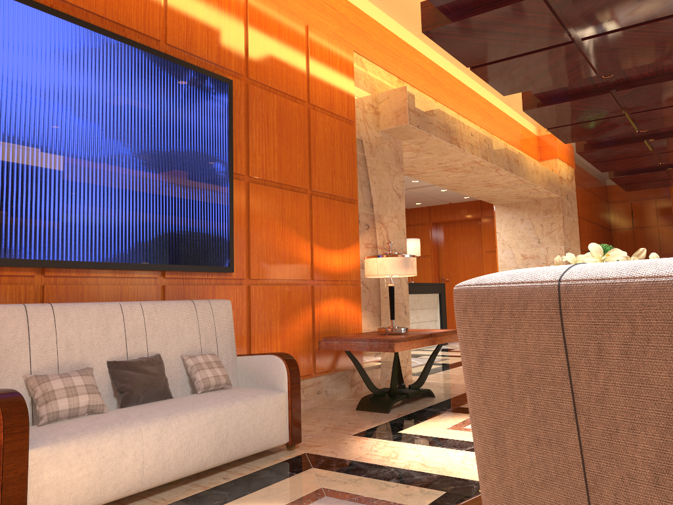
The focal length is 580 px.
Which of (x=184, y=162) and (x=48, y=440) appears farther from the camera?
(x=184, y=162)

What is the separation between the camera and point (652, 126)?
8.49 metres

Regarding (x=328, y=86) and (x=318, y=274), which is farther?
(x=328, y=86)

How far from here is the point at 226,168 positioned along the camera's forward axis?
428 centimetres

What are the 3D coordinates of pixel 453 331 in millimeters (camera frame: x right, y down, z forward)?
(1080, 938, 5363)

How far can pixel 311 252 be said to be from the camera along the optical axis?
514 centimetres

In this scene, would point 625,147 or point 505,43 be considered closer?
point 505,43

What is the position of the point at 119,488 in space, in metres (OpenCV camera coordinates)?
(-0.97, 1.15, 2.59)

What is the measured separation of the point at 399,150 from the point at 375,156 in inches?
22.8

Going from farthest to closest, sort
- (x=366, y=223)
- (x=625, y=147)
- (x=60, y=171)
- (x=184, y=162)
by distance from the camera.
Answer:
(x=625, y=147) → (x=366, y=223) → (x=184, y=162) → (x=60, y=171)

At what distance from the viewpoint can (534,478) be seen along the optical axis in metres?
0.82

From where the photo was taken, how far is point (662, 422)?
67 centimetres

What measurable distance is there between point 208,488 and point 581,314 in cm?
265

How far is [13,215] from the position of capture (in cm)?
299

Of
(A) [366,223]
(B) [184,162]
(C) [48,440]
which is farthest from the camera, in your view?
(A) [366,223]

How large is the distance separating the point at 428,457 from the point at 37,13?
3310mm

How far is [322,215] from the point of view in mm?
5294

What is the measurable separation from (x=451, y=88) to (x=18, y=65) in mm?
6119

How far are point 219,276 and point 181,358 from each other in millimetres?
861

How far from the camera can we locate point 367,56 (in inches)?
247

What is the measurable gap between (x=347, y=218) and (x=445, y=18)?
201 cm

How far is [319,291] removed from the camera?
515 cm

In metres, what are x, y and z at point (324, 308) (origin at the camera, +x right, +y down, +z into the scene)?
(-0.10, 0.70, 5.20)
